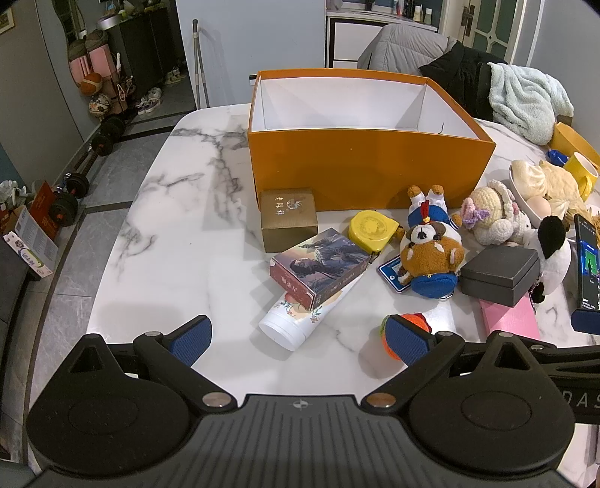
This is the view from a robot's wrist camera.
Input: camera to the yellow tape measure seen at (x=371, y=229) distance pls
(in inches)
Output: 12.2 inches
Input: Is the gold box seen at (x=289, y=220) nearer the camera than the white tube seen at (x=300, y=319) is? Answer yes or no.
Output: No
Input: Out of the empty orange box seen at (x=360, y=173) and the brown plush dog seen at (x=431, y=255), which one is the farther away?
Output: The empty orange box
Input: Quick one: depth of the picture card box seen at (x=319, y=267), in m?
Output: 0.257 meters
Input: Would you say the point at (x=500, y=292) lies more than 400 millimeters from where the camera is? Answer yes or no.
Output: No
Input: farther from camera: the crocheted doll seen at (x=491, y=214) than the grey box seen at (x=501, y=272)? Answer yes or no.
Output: Yes
